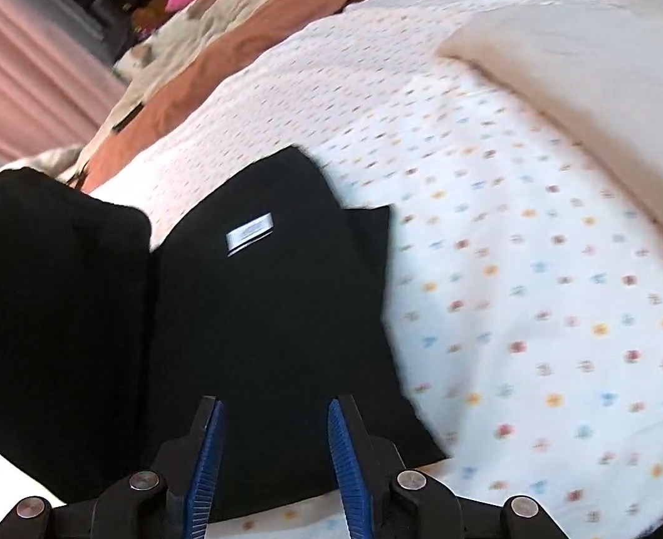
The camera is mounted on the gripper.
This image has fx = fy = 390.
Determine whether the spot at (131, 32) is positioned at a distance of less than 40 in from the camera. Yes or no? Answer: no
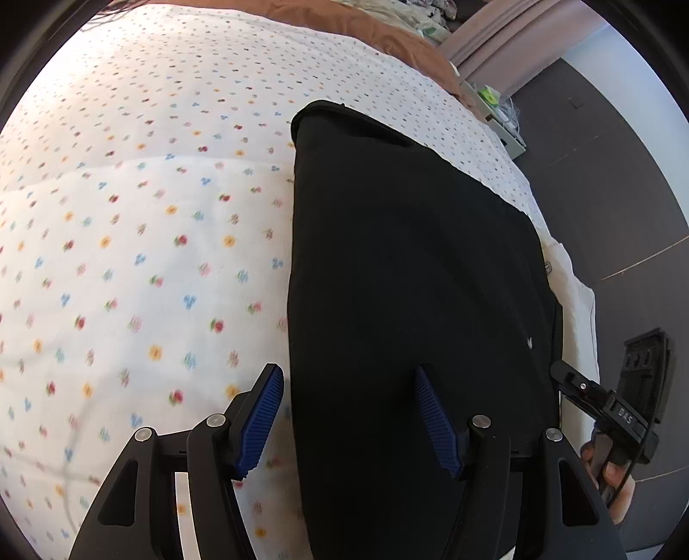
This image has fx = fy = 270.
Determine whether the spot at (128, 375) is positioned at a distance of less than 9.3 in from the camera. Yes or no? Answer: yes
